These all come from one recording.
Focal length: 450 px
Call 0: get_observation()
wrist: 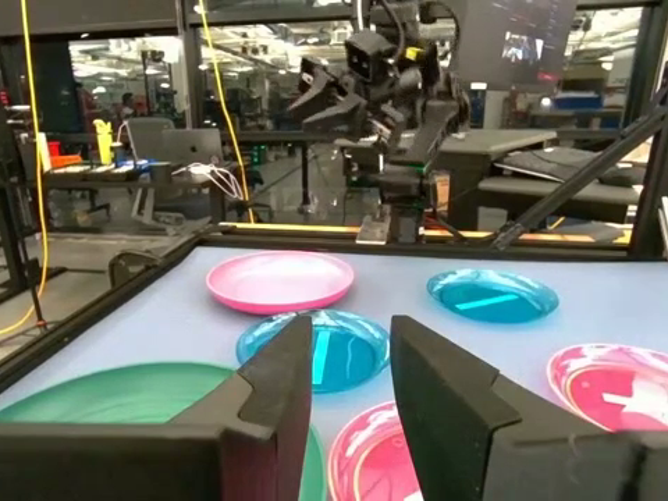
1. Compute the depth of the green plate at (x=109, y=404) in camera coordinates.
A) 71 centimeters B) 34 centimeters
B
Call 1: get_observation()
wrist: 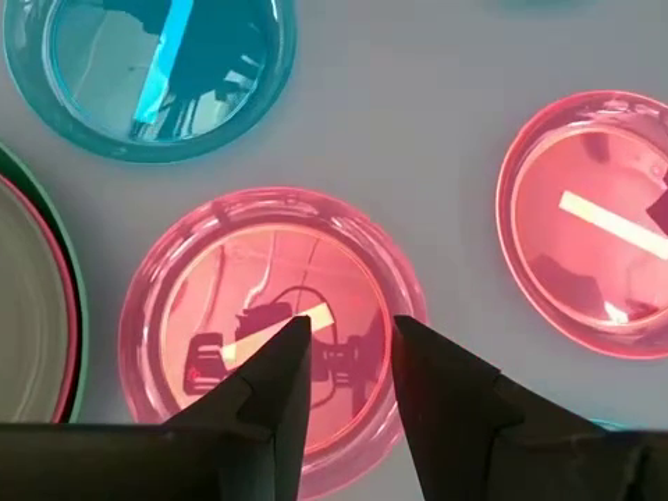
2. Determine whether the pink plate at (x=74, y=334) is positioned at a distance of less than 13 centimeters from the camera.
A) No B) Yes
A
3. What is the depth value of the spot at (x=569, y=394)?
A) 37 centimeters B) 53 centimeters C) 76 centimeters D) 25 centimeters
D
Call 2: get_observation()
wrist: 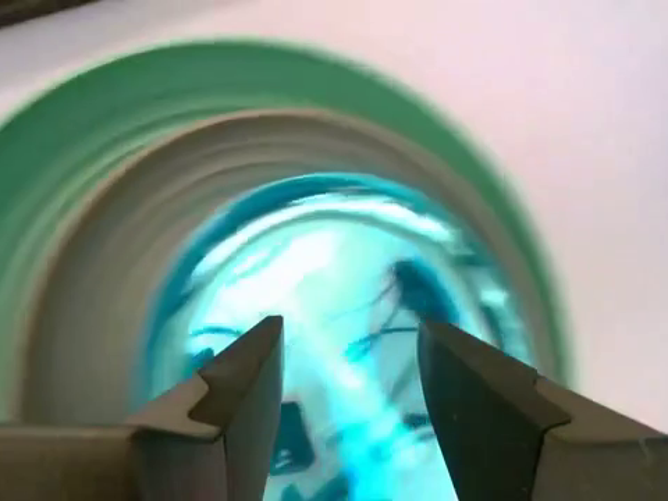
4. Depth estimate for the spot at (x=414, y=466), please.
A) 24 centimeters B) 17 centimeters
B
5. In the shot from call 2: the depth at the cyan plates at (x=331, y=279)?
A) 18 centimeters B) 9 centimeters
A
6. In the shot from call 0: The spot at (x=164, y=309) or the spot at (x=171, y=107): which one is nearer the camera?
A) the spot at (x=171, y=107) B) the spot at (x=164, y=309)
B
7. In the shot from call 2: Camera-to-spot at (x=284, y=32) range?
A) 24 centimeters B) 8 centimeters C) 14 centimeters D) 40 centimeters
A
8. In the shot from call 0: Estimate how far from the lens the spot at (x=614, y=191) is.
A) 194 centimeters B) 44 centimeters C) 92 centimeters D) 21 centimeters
C
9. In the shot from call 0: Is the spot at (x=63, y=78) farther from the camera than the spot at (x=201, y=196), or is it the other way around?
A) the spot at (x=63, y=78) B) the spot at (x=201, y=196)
A
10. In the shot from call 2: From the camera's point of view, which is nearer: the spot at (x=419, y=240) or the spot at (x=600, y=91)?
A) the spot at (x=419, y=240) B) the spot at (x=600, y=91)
A
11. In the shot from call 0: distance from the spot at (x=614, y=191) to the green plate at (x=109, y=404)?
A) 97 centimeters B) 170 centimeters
A
